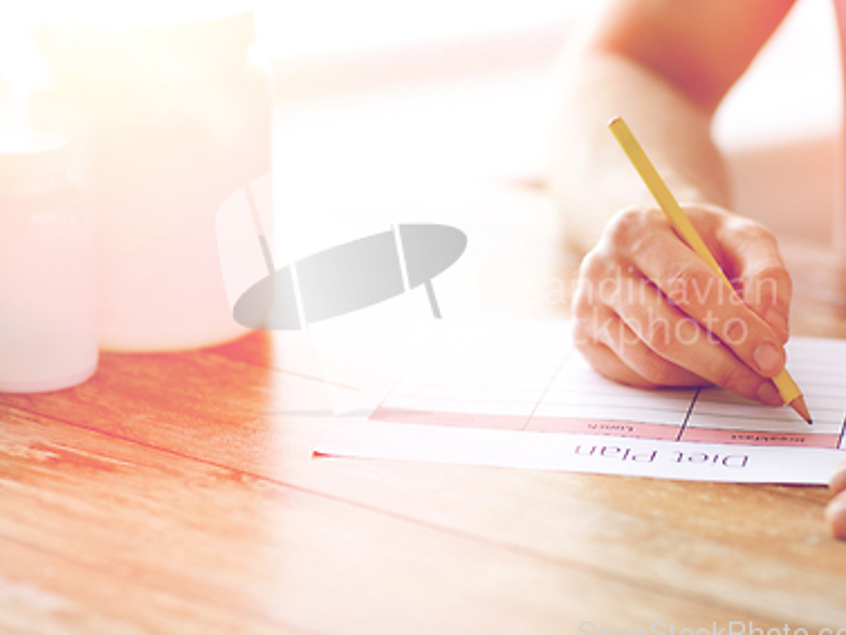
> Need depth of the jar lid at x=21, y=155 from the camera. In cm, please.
69.7 centimeters.
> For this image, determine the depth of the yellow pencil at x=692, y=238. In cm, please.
73.7 centimeters.
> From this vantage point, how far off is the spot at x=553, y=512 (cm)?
63.8 centimeters.
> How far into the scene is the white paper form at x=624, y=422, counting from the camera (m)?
0.710 meters.
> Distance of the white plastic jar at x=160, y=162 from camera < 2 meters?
Yes.
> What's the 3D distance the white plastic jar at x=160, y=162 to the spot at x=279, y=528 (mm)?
201 millimeters.
